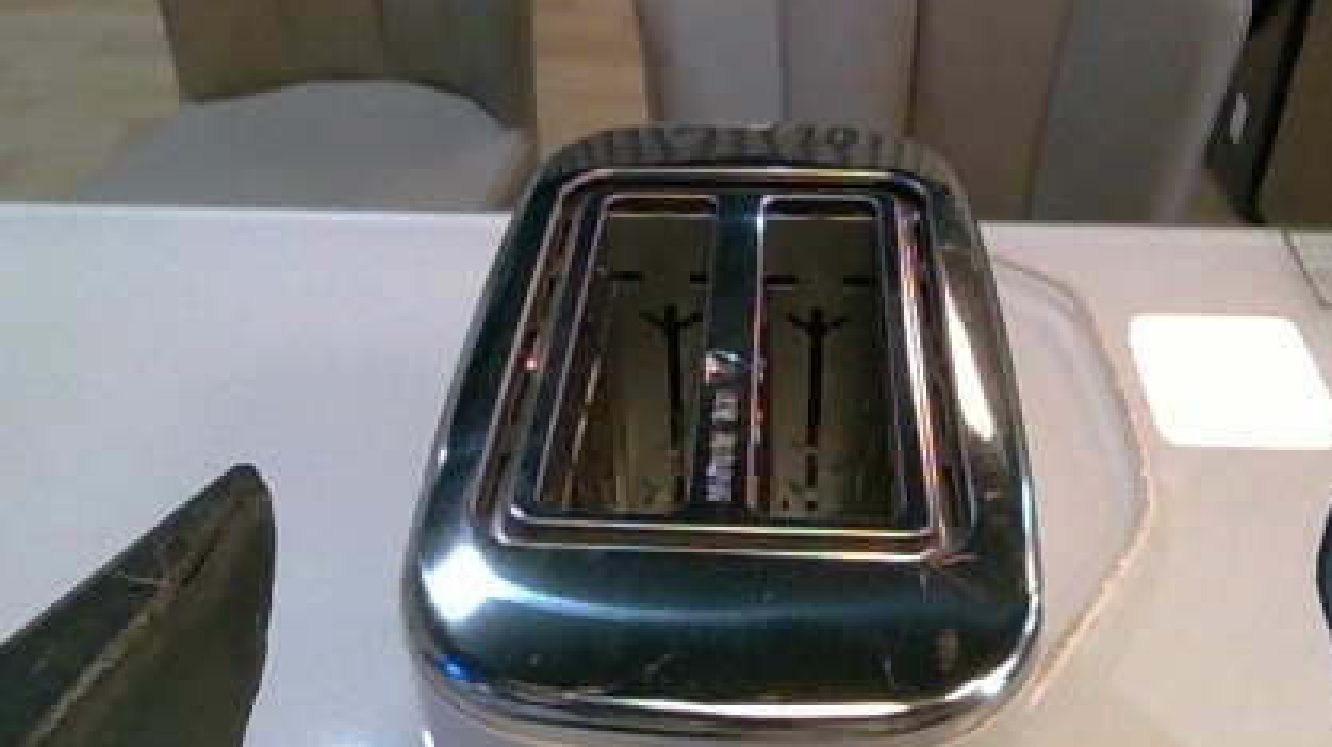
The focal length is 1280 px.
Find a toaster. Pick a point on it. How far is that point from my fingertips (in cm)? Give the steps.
Where the fingertips would meet: at (790, 520), depth ≈ 10.0 cm
Toaster: at (723, 601), depth ≈ 28.7 cm
Ahead = object depth − fingertip depth = 28.7 − 10.0 = 18.7 cm
Right of the fingertips ≈ 0.0 cm
Down from the fingertips ≈ 6.0 cm
Straight-line distance = √(ahead² + right² + down²) = √(18.7² + 0.0² + 6.0²) = 19.6 cm
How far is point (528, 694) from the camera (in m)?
0.28
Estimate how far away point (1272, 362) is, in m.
0.65
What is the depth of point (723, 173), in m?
0.44
